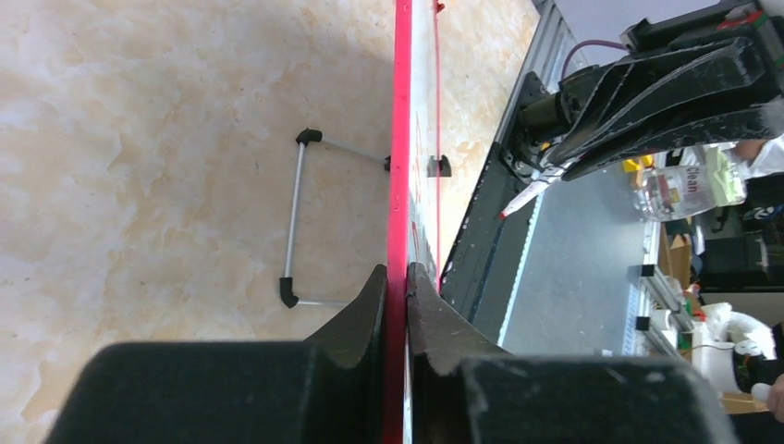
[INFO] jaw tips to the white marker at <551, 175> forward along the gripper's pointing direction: 127 millimeters
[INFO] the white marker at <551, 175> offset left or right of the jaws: right by 109 millimeters
